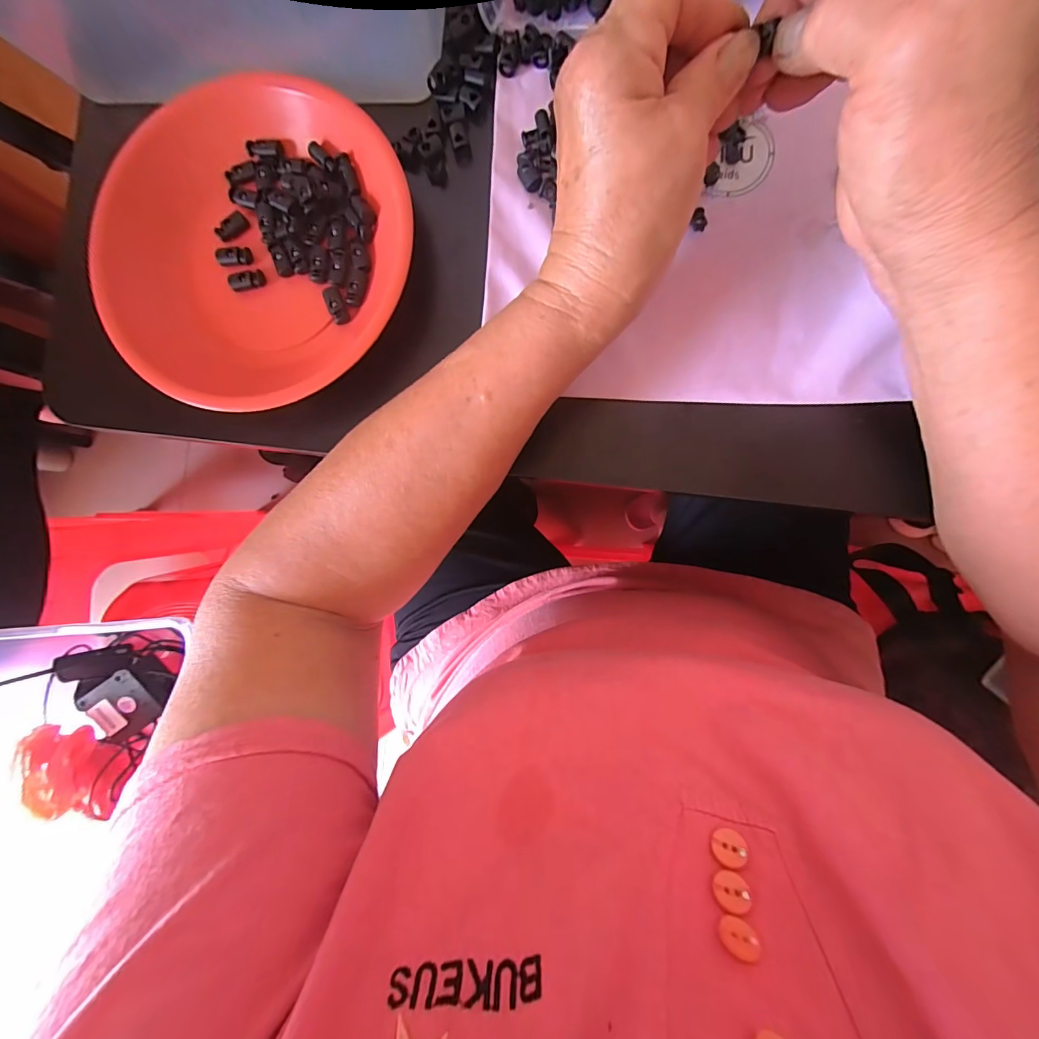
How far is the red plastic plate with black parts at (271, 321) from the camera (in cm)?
26.8
